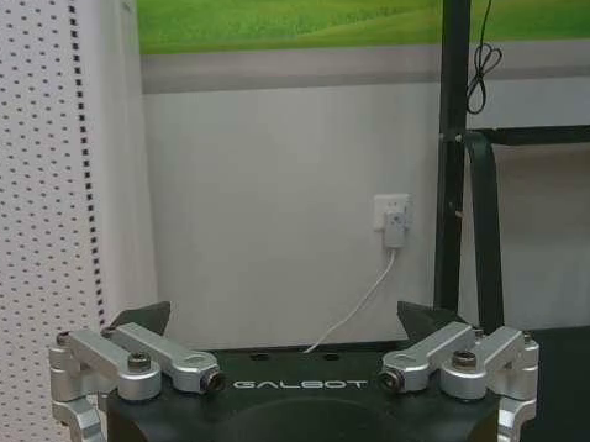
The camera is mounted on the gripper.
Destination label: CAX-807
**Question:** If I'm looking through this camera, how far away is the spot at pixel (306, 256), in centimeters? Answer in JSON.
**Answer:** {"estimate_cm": 119.1}

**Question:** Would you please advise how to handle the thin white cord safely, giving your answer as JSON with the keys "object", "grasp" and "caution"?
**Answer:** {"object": "thin white cord", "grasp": "hold the plug body gently and firmly", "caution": "do not yank or sharply bend the cord"}

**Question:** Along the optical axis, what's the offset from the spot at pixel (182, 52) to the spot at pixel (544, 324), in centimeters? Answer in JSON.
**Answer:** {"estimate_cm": 25.2}

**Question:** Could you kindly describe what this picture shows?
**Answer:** The picture shows silver and black gripper parts with GALBOT lettering in front of a pale wall with a plugged-in white cord, a dark metal frame on the right, a dotted white panel on the left and a strip of green picture at the top.

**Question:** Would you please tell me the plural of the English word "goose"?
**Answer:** The plural of "goose" is "geese".

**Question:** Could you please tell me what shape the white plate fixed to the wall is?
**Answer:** The white plate on the wall is roughly square.

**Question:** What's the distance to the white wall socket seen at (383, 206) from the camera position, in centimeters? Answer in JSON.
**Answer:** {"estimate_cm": 117.5}

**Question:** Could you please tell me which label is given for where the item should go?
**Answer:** The item should go to the place labelled CAX-807.

